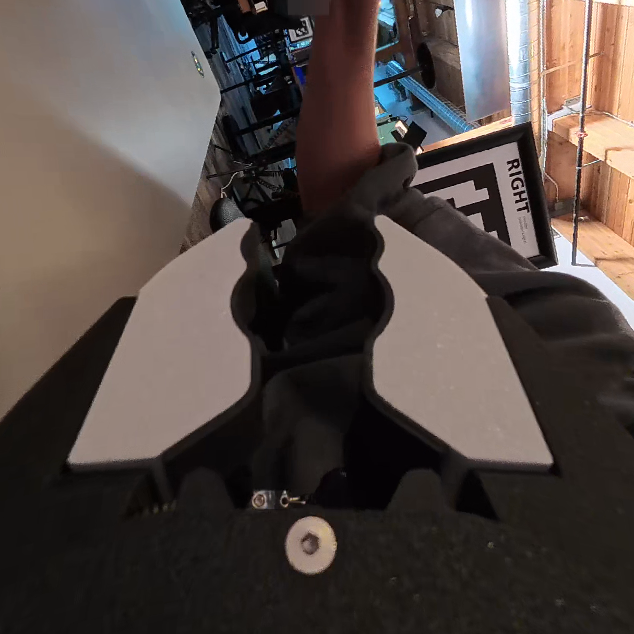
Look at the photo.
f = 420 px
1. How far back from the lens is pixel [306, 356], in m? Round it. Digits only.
0.39
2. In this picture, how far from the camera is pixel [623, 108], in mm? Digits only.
3460
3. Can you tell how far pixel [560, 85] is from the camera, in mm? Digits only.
3837
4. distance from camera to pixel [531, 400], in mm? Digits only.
73
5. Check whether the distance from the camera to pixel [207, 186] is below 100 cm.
No.
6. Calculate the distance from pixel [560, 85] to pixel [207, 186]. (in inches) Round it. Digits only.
143
